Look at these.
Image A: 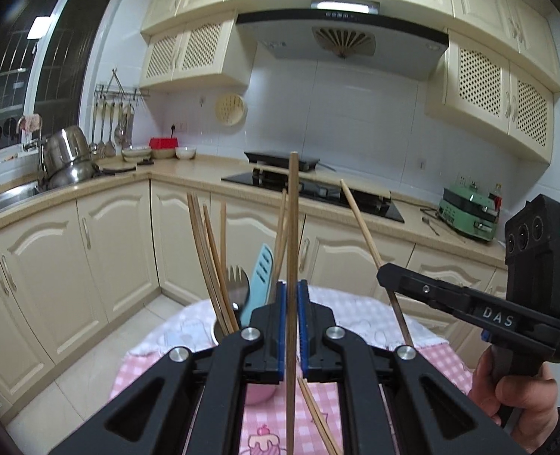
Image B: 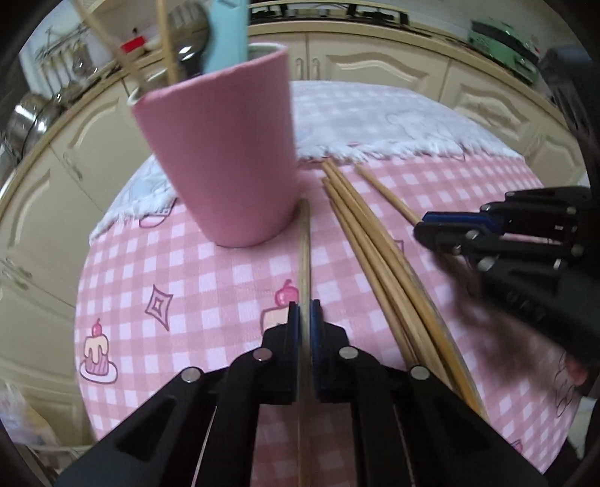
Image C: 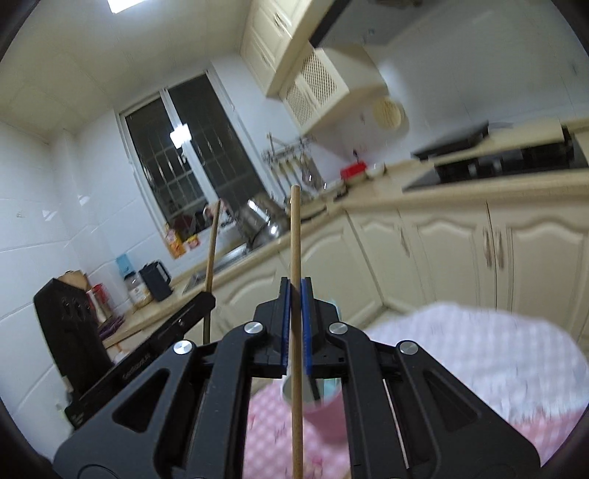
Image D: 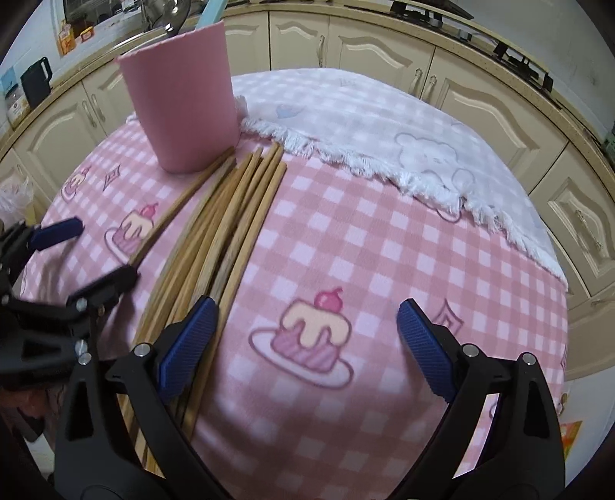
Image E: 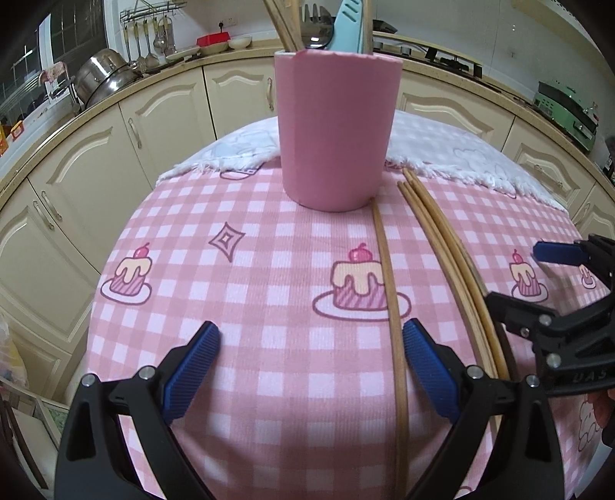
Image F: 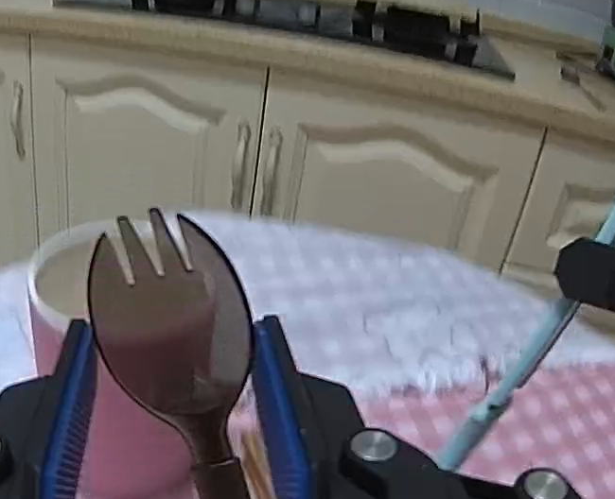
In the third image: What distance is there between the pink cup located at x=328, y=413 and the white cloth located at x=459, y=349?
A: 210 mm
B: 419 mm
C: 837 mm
A
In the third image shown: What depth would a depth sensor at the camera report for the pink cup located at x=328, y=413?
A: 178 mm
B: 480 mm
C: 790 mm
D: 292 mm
A
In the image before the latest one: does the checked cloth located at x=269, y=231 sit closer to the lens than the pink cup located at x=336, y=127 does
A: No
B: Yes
A
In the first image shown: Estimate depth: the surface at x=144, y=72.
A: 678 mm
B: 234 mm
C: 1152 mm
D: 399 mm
C
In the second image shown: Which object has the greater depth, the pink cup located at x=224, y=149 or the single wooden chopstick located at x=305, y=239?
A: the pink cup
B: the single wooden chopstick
B
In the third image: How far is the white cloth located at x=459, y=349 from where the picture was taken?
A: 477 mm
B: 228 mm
B
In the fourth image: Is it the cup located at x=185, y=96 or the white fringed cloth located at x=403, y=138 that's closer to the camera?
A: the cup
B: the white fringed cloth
A
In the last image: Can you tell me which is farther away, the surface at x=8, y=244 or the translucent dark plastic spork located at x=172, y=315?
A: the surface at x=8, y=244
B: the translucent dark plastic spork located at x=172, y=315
A
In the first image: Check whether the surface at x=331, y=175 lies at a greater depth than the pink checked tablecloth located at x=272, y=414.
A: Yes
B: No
A
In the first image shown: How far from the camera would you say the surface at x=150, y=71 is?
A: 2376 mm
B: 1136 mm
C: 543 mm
B
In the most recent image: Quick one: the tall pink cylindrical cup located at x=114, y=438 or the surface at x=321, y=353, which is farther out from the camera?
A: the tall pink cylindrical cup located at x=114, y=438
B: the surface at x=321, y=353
B
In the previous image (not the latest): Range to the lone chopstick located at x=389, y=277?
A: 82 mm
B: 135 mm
B
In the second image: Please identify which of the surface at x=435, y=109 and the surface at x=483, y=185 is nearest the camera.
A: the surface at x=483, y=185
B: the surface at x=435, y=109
A
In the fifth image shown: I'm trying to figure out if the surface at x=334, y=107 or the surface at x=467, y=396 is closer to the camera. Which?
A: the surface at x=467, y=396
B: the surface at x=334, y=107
A
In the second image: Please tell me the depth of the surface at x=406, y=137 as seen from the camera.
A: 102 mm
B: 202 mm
B
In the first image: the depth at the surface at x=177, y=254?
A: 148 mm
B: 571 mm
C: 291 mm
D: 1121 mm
D
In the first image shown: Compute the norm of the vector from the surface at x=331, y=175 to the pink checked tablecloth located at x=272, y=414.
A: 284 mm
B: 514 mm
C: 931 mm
C
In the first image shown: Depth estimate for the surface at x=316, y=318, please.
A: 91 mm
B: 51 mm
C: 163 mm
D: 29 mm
A
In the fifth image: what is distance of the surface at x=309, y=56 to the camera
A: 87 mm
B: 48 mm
A
